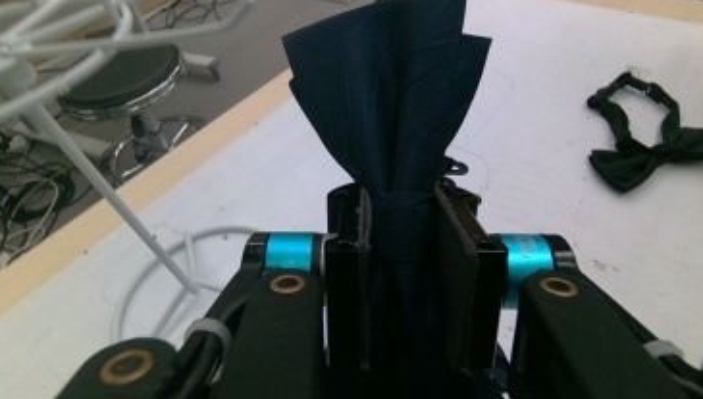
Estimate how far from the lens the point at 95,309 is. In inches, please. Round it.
About 13 inches
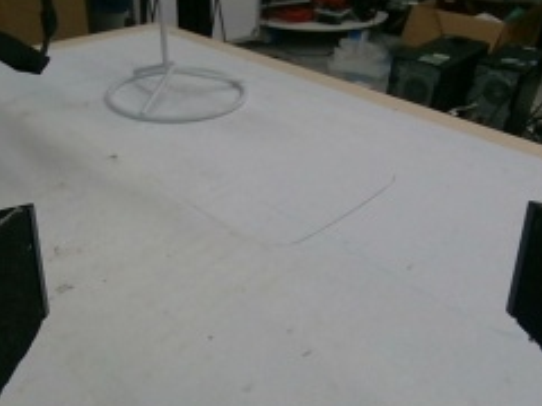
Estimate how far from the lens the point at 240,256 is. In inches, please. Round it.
About 11 inches
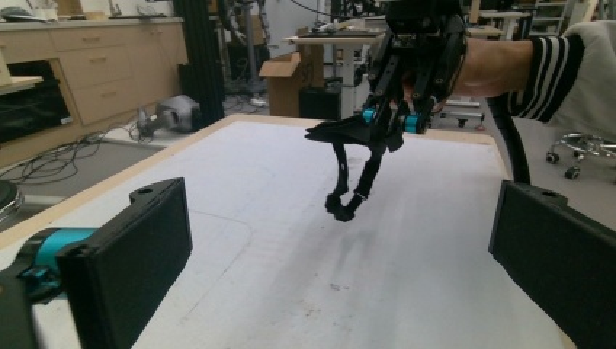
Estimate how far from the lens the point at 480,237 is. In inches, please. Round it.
About 13 inches
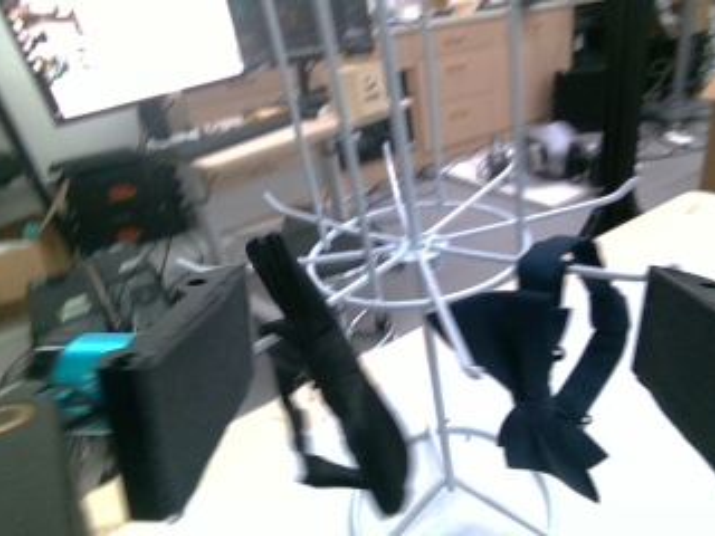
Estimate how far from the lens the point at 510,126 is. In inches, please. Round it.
About 128 inches
